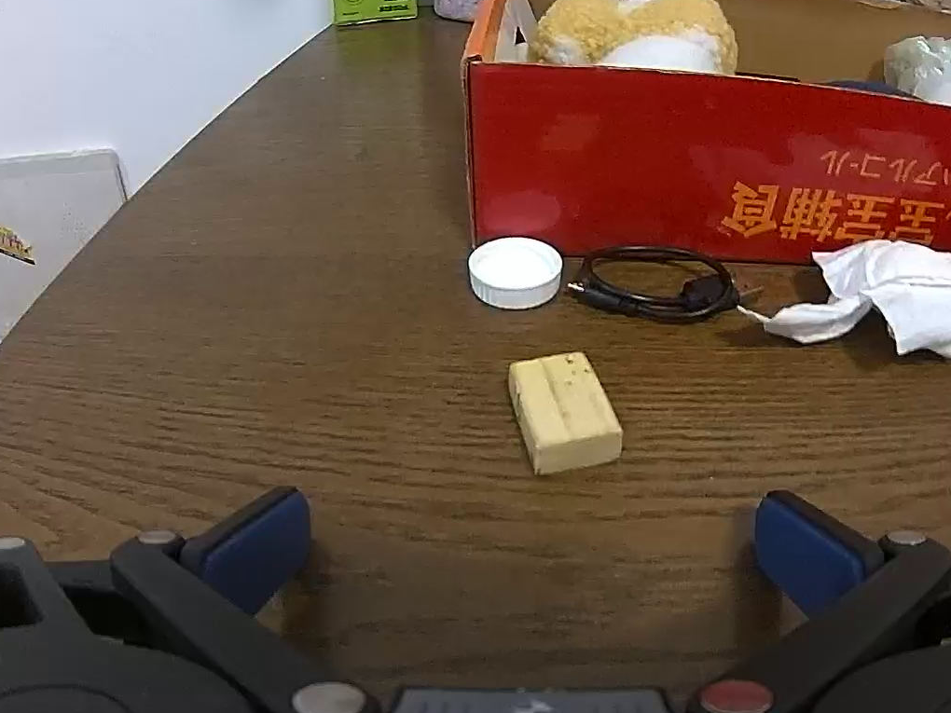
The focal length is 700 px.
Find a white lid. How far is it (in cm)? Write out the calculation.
Position in the image: (516, 272)
Edge pixels: (468, 274), (562, 274)
Size in the image = 562 - 468 = 94 px
Actual size: about 3.0 cm
Distance = focal length * actual size / size in the image = 700 * 3.0 / 94 = 22.3 cm
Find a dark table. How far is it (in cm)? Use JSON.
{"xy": [262, 300], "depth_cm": 22.8}
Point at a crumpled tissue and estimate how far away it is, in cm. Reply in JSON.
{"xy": [905, 291], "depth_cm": 19.2}
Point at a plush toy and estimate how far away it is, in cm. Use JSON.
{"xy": [635, 30], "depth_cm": 27.9}
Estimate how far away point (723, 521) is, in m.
0.158
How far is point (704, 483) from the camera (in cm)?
16.8
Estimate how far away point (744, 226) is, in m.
0.234
